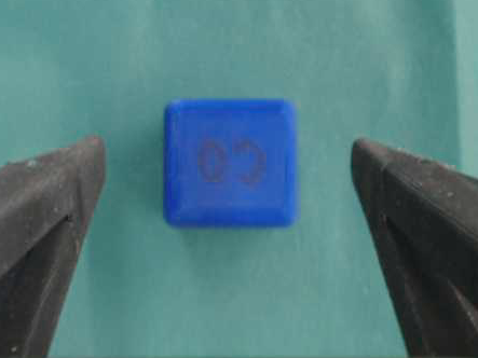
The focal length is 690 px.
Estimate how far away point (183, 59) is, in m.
0.27
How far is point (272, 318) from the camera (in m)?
0.25
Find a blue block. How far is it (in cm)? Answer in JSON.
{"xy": [230, 170], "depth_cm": 21.6}
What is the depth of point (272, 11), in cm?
27.0
